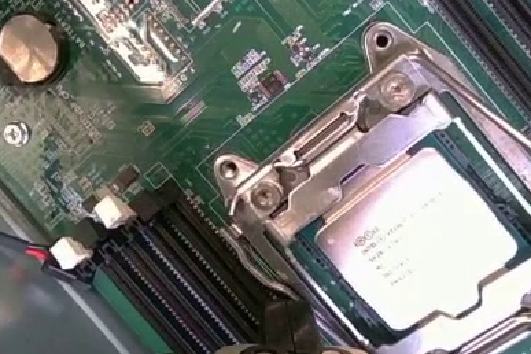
The cpu at column 430, row 238 lies at roughly six inches from the camera.
